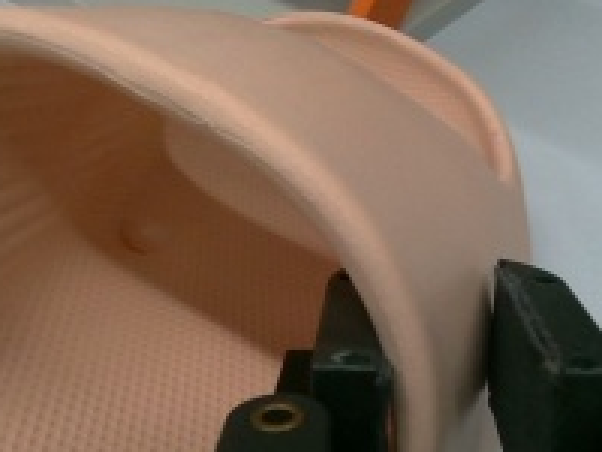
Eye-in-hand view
(1) So how far away from us is point (x=600, y=384) in this picture (mm)?
Solution: approx. 65 millimeters
(2) Depth of point (x=61, y=342) from the viewer (mm)?
Solution: approx. 119 millimeters
(3) Is point (x=49, y=317) or is point (x=453, y=43) the farther one from the camera?
Solution: point (x=453, y=43)
(4) How far away does point (x=13, y=302) sit from the point where this was shot (mm)?
Solution: approx. 113 millimeters
(5) Estimate the distance from the camera to point (x=34, y=224). I need it in mm.
Solution: approx. 130 millimeters
(6) I want to know how far point (x=34, y=224) is from point (x=13, y=302). I need it in mm.
Solution: approx. 21 millimeters
